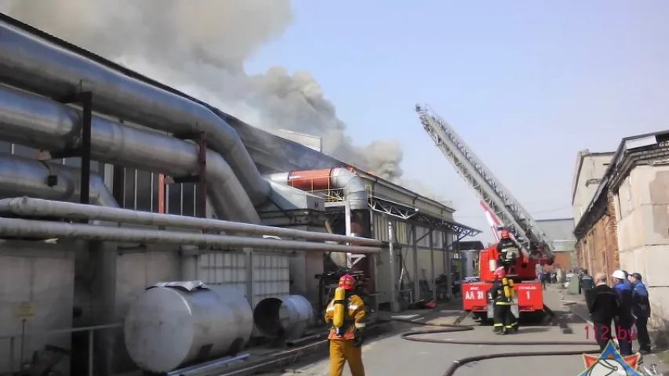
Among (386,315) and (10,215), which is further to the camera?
(386,315)

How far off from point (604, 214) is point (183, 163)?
604 inches

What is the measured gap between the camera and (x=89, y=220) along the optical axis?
848 centimetres

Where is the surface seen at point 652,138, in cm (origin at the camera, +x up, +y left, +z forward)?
(106, -676, 1216)

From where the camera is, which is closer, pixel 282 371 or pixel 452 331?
pixel 282 371

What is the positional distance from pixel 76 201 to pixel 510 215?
64.7 ft

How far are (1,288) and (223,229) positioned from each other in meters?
3.82

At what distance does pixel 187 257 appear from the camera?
34.1 feet

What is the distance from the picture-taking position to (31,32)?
1091 centimetres

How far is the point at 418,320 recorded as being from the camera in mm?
16891

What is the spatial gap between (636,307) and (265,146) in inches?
487

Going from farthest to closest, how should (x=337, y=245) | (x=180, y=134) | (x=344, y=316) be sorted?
(x=337, y=245)
(x=180, y=134)
(x=344, y=316)

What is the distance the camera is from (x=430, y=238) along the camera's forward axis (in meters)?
29.0

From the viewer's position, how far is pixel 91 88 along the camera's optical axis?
9453 mm

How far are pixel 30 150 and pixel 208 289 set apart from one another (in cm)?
496

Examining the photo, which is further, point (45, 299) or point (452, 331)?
point (452, 331)

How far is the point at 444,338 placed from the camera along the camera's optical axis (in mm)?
12812

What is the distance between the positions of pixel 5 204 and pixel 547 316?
44.8 ft

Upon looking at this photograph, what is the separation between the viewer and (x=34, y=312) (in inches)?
305

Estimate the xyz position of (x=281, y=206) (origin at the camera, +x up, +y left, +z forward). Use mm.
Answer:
(-524, 1518, 16297)

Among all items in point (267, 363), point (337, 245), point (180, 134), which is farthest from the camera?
point (337, 245)

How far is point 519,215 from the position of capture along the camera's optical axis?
2538 centimetres

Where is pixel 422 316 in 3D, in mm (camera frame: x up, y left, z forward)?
(-4191, -2871, 18719)
